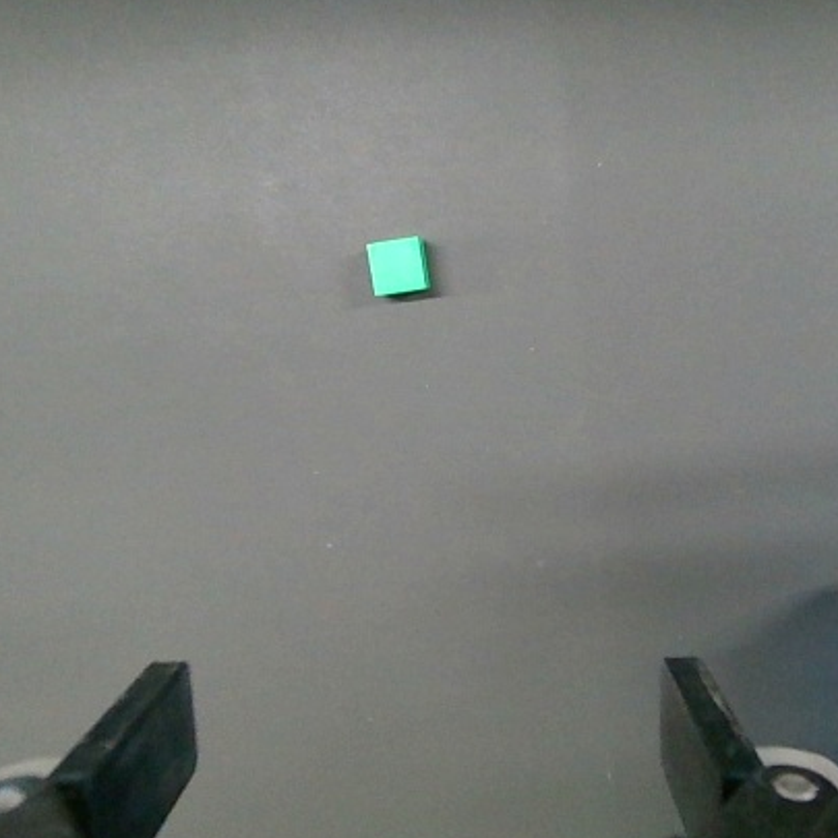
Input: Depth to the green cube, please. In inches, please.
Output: 21.5 inches
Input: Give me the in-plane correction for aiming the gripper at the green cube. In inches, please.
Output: Left by 1.8 inches, up by 5.1 inches
